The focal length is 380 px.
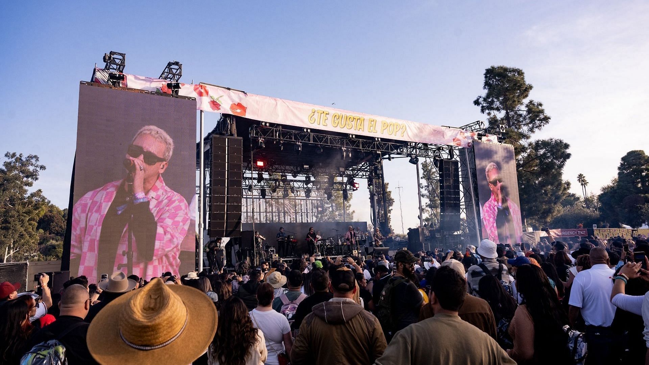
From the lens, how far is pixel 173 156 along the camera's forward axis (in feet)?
44.0

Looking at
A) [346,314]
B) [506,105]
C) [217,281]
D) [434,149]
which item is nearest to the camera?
[346,314]

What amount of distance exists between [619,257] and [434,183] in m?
44.0

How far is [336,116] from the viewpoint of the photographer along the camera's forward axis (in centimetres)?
1738

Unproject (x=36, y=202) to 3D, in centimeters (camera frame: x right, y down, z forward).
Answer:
(-2217, 155, 2930)

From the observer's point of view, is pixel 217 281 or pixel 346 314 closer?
pixel 346 314

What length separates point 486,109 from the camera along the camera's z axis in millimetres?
28219

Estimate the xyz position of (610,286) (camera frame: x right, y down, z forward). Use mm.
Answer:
(2602, 943, 3467)

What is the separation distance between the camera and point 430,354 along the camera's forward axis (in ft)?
5.49

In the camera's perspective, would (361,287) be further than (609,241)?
No

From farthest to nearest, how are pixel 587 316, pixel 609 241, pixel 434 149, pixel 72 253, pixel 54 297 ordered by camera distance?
pixel 434 149
pixel 609 241
pixel 72 253
pixel 54 297
pixel 587 316

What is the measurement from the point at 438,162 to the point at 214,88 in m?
13.2

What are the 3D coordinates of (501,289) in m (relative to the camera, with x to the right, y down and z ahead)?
(1.57, 0.95, 3.38)

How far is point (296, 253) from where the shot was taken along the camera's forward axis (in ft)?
69.8

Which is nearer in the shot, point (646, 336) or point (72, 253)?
point (646, 336)

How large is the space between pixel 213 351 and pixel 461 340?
1.76m

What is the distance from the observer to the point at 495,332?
9.41 ft

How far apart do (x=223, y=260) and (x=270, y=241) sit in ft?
22.7

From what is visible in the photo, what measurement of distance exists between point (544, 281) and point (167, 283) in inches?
102

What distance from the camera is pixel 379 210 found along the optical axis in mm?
23625

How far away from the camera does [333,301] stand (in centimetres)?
262

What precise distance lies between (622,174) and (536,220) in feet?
32.6

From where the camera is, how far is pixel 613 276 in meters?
3.52
